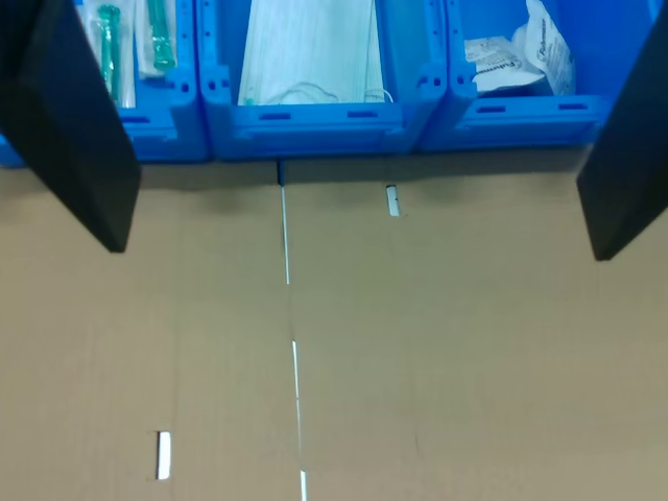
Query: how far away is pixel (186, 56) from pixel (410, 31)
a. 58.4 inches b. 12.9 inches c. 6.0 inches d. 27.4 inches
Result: c
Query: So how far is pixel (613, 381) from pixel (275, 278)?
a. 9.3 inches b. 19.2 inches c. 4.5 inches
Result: a
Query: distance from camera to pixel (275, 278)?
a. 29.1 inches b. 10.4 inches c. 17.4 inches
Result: c
